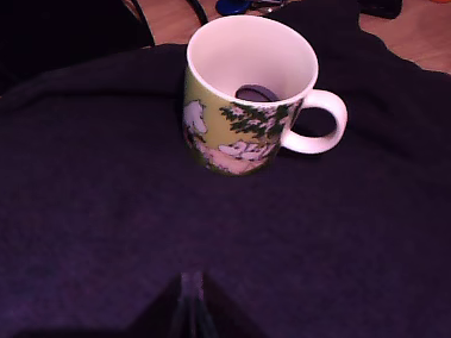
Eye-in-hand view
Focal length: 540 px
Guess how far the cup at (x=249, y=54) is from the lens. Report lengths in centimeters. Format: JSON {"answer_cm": 37.0}
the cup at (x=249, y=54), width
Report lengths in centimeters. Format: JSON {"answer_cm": 8.7}
